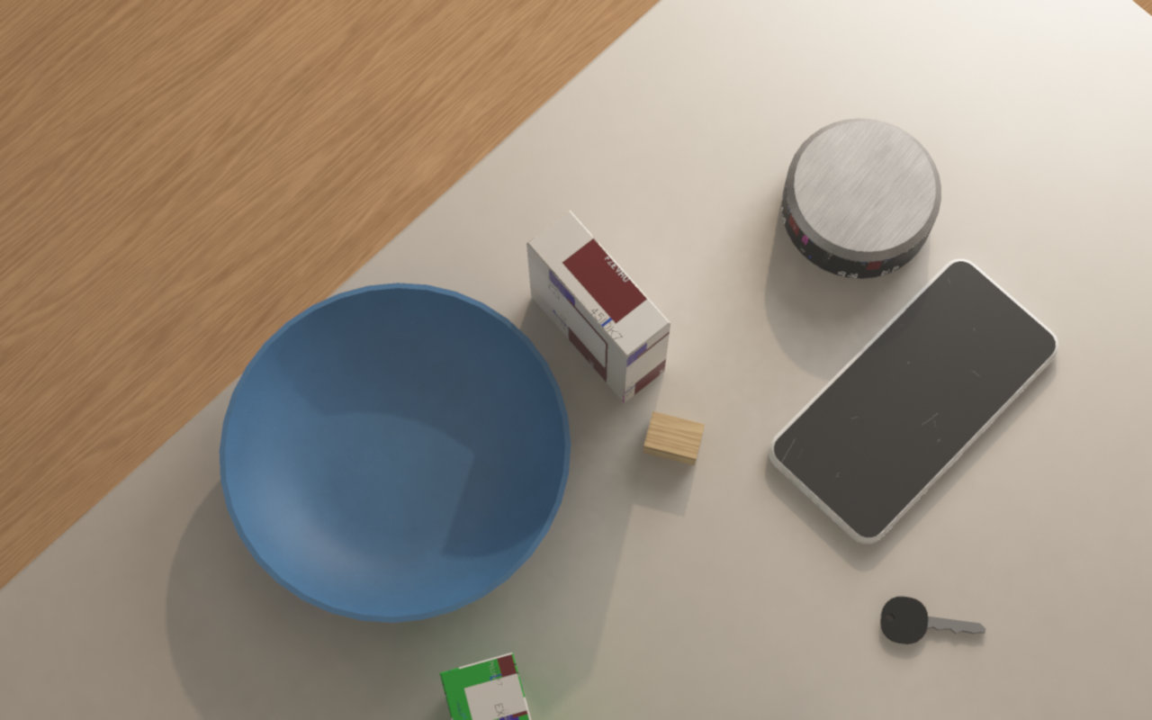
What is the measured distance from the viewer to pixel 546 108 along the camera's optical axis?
106.2cm

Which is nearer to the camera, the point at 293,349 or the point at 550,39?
the point at 293,349

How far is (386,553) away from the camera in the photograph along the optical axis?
3.209 ft

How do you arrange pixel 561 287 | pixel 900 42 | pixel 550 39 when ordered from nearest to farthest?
pixel 561 287 < pixel 900 42 < pixel 550 39

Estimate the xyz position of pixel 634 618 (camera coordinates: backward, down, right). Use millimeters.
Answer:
(-971, 136, 30)

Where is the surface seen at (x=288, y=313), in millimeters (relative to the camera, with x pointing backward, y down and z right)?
(-1740, -44, -270)

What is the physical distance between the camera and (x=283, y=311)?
1741 mm

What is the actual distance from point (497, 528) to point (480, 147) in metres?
0.871

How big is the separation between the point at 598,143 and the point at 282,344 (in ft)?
0.709

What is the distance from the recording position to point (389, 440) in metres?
0.997

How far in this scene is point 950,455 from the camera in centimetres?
98.8

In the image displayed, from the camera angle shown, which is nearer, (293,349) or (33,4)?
(293,349)

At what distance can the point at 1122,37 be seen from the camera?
107.4cm

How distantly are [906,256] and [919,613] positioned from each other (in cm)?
19.4

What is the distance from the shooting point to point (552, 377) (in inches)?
38.34

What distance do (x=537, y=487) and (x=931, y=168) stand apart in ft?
0.910

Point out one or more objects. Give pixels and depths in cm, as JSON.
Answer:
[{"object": "bowl", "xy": [394, 453], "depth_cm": 99.5}, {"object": "can", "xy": [860, 198], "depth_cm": 100.6}]

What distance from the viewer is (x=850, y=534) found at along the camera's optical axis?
38.50 inches
